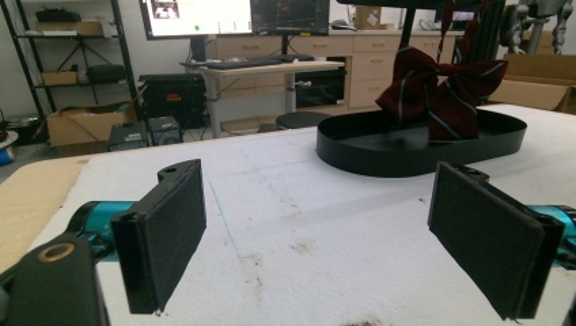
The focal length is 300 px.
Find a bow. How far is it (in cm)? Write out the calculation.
Pixel: (415, 97)
Opposite edges: (394, 68), (475, 103)
Size in pixels = √((475 - 394)² + (103 - 68)²) = 88 px
Actual size ≈ 11.5 cm
Distance from the camera = focal length · actual size / size in pixels = 300 · 11.5 / 88 = 39.2 cm
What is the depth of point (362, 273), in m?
0.19
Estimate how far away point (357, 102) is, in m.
2.61
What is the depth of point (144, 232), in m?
0.06
